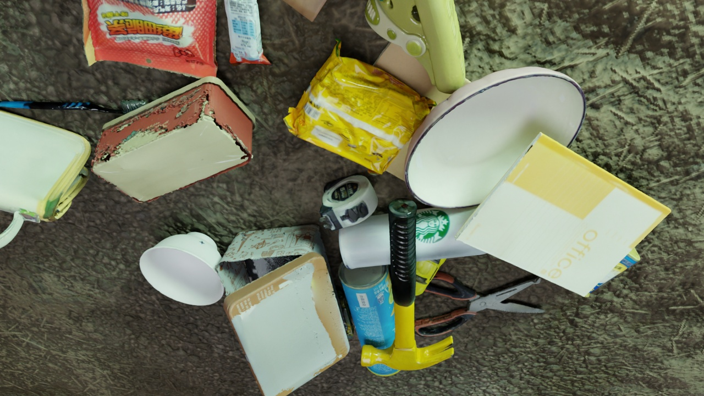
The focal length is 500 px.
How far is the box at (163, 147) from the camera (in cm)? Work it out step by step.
Opposite edges: (96, 175), (246, 106)
Real size across the line of sight ≈ 18.3 cm
Size in pixels = √((246 − 96)² + (175 − 106)²) = 165 px
Distance from the camera = focal length × real size ÷ size in pixels = 500 × 18.3 ÷ 165 = 55.5 cm
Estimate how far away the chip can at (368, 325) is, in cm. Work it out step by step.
Opposite edges: (362, 267), (381, 376)
Real size across the line of sight ≈ 16.3 cm
Size in pixels = √((381 − 362)² + (376 − 267)²) = 111 px
Distance from the camera = focal length × real size ÷ size in pixels = 500 × 16.3 ÷ 111 = 73.4 cm
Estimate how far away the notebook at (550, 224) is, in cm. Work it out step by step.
Opposite edges: (457, 238), (670, 209)
Real size across the line of sight ≈ 24.0 cm
Size in pixels = √((670 − 457)² + (238 − 209)²) = 215 px
Distance from the camera = focal length × real size ÷ size in pixels = 500 × 24.0 ÷ 215 = 55.8 cm
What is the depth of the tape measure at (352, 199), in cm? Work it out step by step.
Opposite edges: (322, 202), (378, 202)
Real size across the line of sight ≈ 6.8 cm
Size in pixels = 378 − 322 = 56 px
Distance from the camera = focal length × real size ÷ size in pixels = 500 × 6.8 ÷ 56 = 60.7 cm
